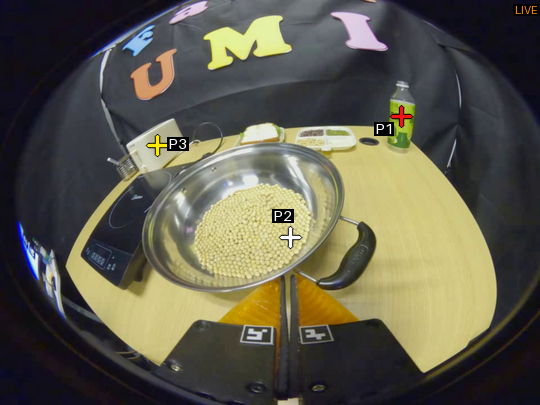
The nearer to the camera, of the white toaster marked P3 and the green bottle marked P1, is the green bottle.
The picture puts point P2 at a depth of 21 cm.
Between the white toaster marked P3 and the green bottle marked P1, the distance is 71 cm.
